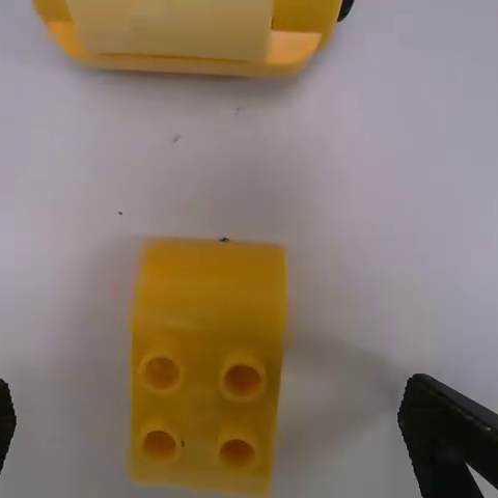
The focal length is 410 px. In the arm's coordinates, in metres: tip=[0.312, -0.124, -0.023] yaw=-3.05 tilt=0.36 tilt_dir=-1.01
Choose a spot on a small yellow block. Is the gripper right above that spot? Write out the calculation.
Small yellow block: pixel (209, 342)
Going straight down, the gripper lands at: (208, 399)
Gap right in the picture: about 0.003 m
Gap up in the picture: about 0.019 m
Picture right, in the arm's axes = (cos(yaw), sin(yaw)) = (cos(-3.05), sin(-3.05)) = (-0.996, -0.091)
Picture up, in the arm's axes = (-sin(yaw), cos(yaw)) = (0.091, -0.996)
Move = gap right * picture right + gap up * picture up = 0.003 * (-0.996, -0.091) + 0.019 * (0.091, -0.996) = (-0.001, -0.019) m
Target = tip + move = (0.312, -0.124) + (-0.001, -0.019) = (0.311, -0.143) m
Distance to move = sqrt((-0.001)^2 + (-0.019)^2) = 0.019 m
Lined up (within 0.02 m)? 0.019 < 0.02, so yes
